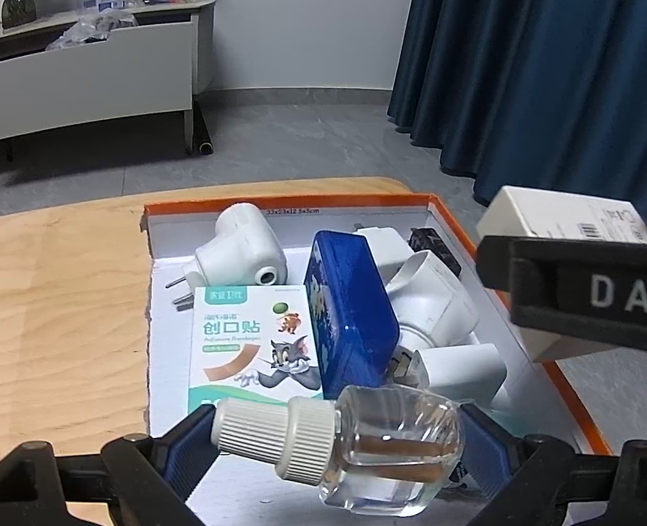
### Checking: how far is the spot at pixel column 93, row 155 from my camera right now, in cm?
126.3 cm

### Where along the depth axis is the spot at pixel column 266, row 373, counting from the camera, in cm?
23.6 cm

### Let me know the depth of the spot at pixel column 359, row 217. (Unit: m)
0.366 m

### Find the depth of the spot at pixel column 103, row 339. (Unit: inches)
11.1 in

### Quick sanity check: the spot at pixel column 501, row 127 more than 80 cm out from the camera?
yes

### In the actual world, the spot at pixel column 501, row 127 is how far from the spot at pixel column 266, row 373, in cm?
114.7 cm

